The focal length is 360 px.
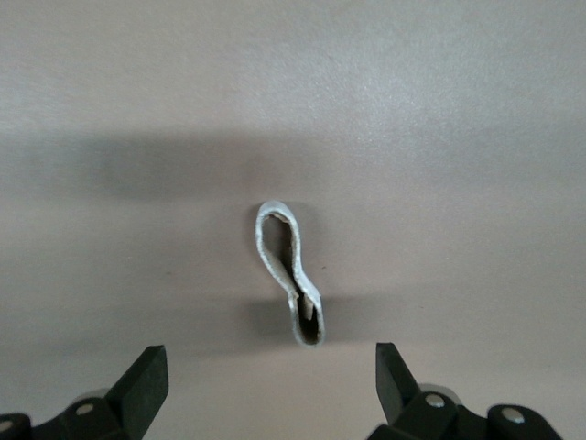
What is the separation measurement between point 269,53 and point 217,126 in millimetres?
40

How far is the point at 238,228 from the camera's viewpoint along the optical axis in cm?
17.4

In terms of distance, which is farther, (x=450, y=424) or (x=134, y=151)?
(x=134, y=151)

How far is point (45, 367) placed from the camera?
0.618 feet

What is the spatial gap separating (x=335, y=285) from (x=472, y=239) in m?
0.075

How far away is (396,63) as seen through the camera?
158mm

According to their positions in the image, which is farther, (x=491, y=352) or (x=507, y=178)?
(x=491, y=352)

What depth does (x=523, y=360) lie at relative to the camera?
20.2cm

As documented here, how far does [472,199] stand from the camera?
6.95 inches

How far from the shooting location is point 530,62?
6.32 inches

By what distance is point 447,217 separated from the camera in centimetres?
17.8

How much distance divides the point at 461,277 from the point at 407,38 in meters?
0.121

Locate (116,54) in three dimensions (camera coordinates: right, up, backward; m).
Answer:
(-0.077, 0.072, -0.152)

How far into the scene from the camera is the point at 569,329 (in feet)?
0.651

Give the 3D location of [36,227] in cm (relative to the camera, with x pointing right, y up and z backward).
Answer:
(-12.5, -0.3, -17.0)

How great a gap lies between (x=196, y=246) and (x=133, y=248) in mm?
31

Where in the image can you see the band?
(286, 269)

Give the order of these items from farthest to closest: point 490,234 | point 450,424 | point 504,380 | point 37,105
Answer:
point 504,380 → point 490,234 → point 37,105 → point 450,424
